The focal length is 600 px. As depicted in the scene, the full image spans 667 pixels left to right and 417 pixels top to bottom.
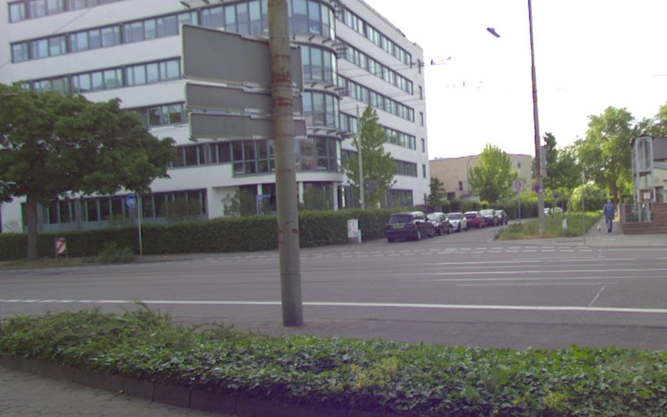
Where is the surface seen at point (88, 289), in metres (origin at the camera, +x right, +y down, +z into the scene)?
(-7.42, 2.41, 19.71)

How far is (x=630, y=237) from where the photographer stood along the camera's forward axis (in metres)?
26.5

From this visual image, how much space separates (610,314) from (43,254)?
124 feet

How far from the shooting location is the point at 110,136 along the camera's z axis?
33.6m

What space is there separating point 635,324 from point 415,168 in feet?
203

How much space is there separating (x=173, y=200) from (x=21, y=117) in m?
15.0

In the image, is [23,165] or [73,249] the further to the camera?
[73,249]

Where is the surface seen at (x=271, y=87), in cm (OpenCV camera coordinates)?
(-91, -181, 951)

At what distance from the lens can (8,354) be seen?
7.52 m

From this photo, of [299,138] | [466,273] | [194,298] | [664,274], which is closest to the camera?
[299,138]

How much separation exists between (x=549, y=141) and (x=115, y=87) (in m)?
31.9

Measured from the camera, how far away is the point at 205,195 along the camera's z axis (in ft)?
145

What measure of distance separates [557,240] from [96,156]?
916 inches

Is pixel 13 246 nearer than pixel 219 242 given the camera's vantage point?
No

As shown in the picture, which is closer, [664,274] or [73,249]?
[664,274]

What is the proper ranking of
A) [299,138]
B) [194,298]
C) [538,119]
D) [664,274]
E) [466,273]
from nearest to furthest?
[299,138]
[664,274]
[194,298]
[466,273]
[538,119]

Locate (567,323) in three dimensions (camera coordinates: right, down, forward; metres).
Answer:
(3.52, 1.69, 8.71)

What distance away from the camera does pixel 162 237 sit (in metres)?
35.6

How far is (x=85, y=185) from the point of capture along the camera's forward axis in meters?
31.3

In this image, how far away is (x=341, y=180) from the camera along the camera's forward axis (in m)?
44.3

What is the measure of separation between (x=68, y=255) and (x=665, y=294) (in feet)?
118

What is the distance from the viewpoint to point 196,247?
3460 cm

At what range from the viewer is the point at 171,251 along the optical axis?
117 ft
